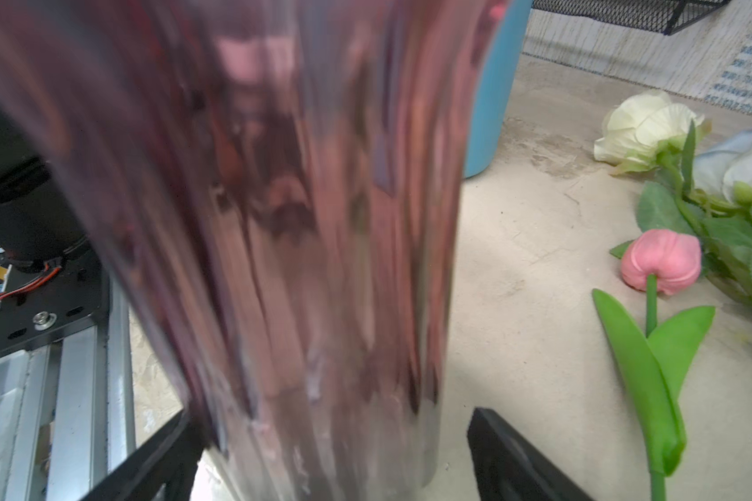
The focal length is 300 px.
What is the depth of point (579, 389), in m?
0.177
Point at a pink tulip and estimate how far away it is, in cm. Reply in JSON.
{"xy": [663, 252], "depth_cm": 19.7}
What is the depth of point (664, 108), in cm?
27.4
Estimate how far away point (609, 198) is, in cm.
28.8
